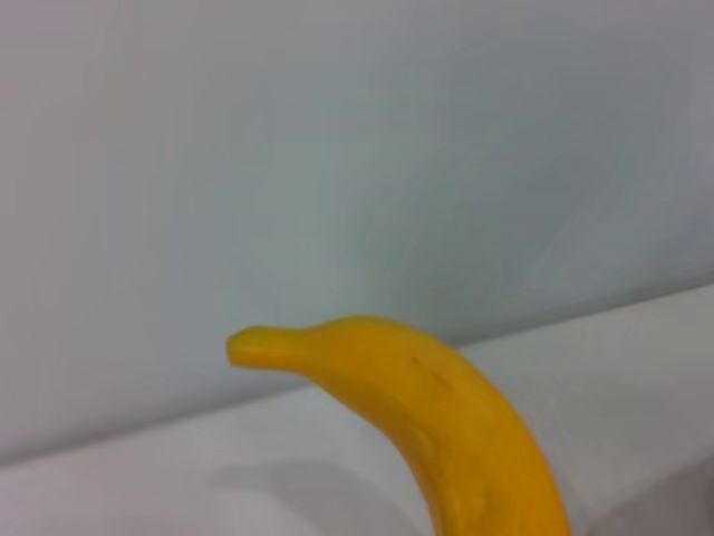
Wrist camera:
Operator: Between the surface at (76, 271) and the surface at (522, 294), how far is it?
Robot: ~28.4 cm
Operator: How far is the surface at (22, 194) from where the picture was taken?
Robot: ~29.1 cm
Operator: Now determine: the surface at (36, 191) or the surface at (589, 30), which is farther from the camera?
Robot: The surface at (589, 30)
